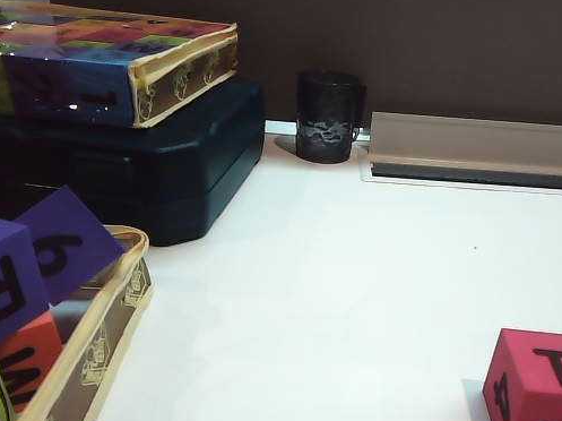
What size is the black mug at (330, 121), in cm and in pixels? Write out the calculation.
Physical size ≈ 11.2 cm
Edges: (329, 162), (332, 72)
Size in pixels = √((332 - 329)² + (162 - 72)²) = 90 px
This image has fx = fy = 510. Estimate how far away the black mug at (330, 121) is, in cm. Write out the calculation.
Distance = focal length × physical size / size in pixels = 510 × 11.2 / 90 = 63.5 cm
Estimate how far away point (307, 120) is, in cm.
64.3
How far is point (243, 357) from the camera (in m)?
0.34
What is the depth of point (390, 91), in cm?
69.6
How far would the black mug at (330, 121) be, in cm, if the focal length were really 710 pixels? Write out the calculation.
Distance = focal length × physical size / size in pixels = 710 × 11.2 / 90 = 88.4 cm
